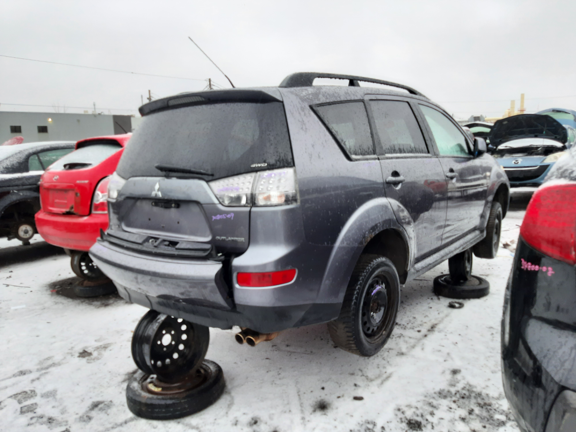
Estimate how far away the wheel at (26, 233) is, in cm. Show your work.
Endpoints: (25, 222), (25, 244)
Real span ≈ 32.0 cm
Span in pixels = 244 − 222 = 22 px
Focal length ≈ 430 px
Depth = focal length × real span / span in pixels = 430 × 32.0 / 22 = 625.5 cm
